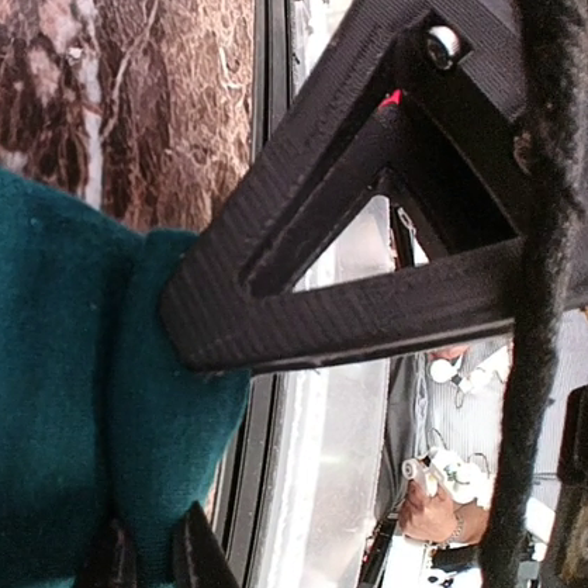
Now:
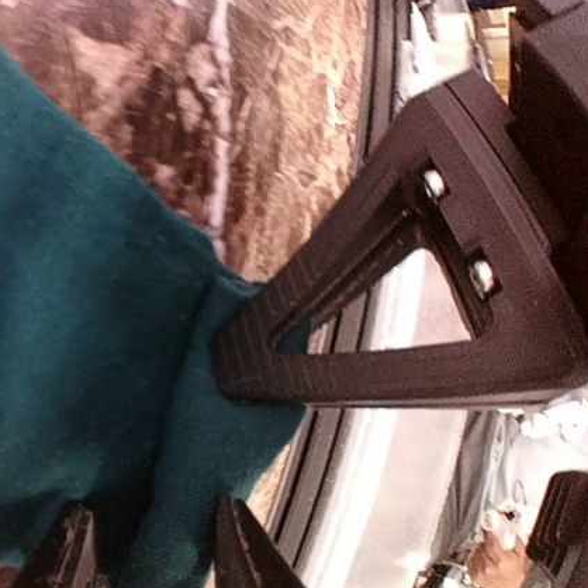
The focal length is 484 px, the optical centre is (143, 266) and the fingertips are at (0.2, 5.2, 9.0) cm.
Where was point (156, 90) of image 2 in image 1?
out of view
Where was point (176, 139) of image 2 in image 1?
[27, 116]
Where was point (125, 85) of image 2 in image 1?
out of view
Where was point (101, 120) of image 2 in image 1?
out of view
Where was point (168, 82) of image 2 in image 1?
[11, 41]
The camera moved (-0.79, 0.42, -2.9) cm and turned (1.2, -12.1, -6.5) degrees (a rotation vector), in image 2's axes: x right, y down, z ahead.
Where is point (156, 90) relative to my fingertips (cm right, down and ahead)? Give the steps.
In image 1: out of view, so can't triangulate
Depth ≈ 10.8 cm
Right of the camera ≈ 0.3 cm
Down from the camera ≈ -4.1 cm
From the fingertips = (right, down, depth) - fingertips = (0.3, -4.1, 10.8) - (0.2, 5.2, 9.0) = (0.1, -9.3, 1.8) cm
Between the fingers? no
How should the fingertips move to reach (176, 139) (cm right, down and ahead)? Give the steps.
In image 1: (27, 116)
Lens distortion: too large to triangulate
Depth ≈ 11.4 cm
Right of the camera = (x - centre x) × depth / focal length = (176 - 143) × 11.4 / 484 = 0.8 cm
Down from the camera = (y - centre y) × depth / focal length = (139 - 266) × 11.4 / 484 = -3.0 cm
From the fingertips = (right, down, depth) - fingertips = (0.8, -3.0, 11.4) - (0.2, 5.2, 9.0) = (0.6, -8.2, 2.4) cm
Between the fingers? no
